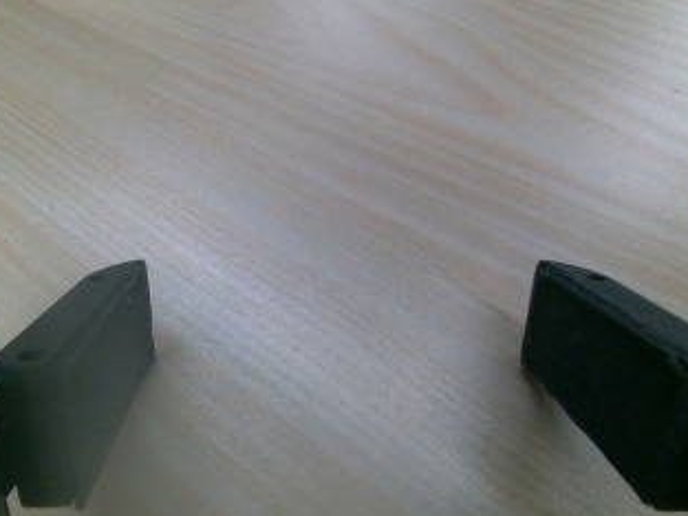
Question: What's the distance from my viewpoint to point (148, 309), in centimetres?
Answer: 9.4 centimetres

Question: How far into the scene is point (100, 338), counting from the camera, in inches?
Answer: 2.6 inches

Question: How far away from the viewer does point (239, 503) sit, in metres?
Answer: 0.088 metres

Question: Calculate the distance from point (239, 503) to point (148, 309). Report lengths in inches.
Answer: 1.6 inches

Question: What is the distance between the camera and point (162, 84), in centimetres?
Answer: 14.0 centimetres

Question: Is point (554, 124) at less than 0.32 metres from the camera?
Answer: yep

